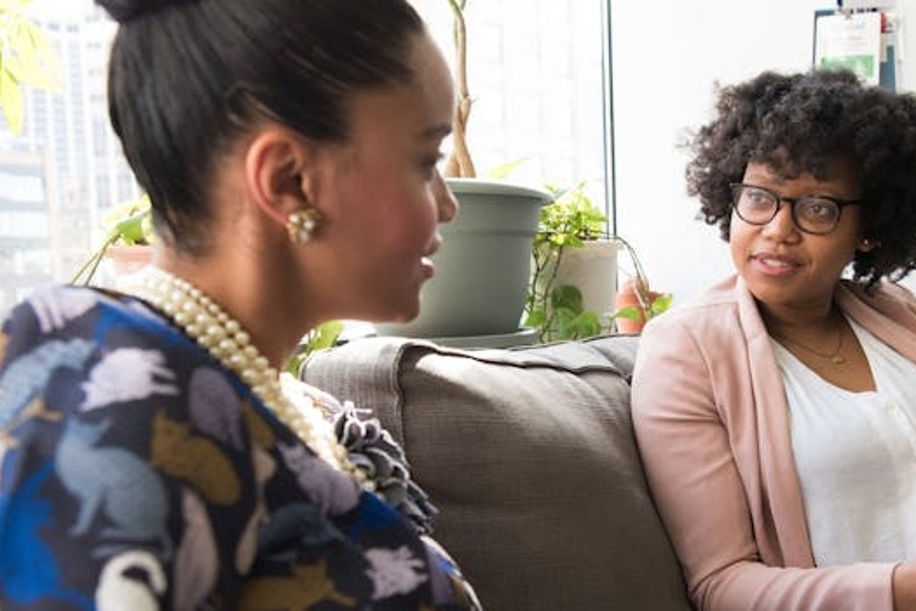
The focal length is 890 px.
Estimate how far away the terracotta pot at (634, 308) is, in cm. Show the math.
Edge pixels: (637, 276), (637, 334)
True span ≈ 11.9 cm
Apparent span = 334 − 276 = 58 px
Distance = focal length × true span / apparent span = 890 × 11.9 / 58 = 182.6 cm
